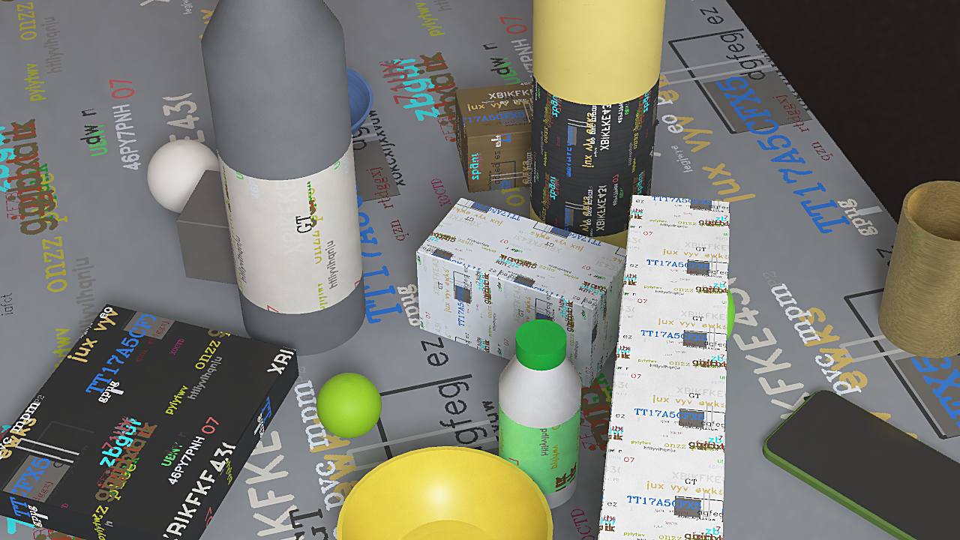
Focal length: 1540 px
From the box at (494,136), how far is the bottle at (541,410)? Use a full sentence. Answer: A straight line from the box at (494,136) to the bottle at (541,410) would be 32.6 cm long.
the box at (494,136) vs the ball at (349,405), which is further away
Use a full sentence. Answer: Between the ball at (349,405) and the box at (494,136), the one that lies farther from the camera is the box.
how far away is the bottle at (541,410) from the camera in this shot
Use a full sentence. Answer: The range from the camera to the bottle at (541,410) is 90.8 cm.
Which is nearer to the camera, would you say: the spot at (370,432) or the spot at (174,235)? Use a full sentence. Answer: Looking at the spot at (370,432) and the spot at (174,235), the camera sits closer to the spot at (370,432).
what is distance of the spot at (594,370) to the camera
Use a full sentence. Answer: The spot at (594,370) appears at a camera distance of 104.5 cm.
